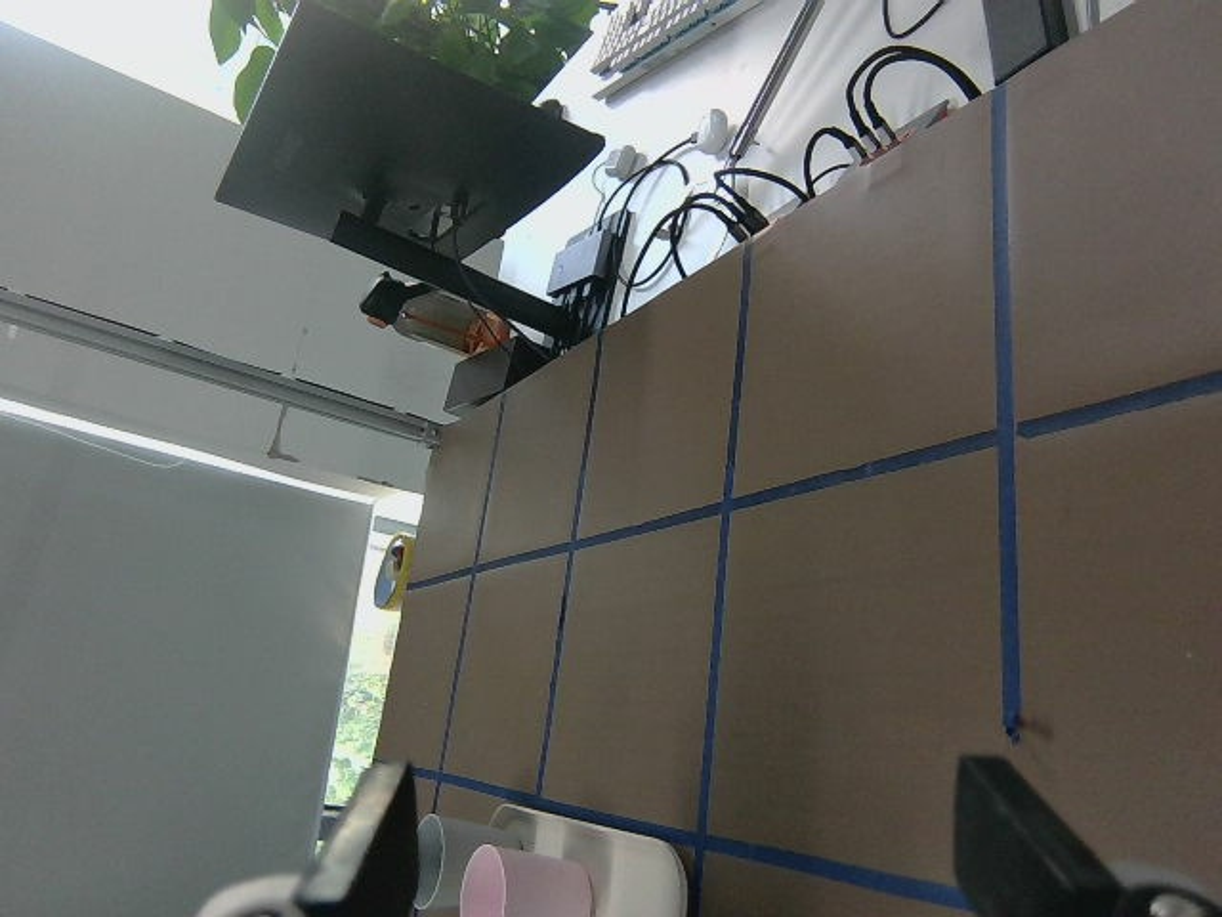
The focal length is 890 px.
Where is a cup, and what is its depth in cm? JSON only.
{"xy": [506, 883], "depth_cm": 64.6}
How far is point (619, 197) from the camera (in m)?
1.175
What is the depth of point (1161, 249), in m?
0.440
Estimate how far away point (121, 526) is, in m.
2.071
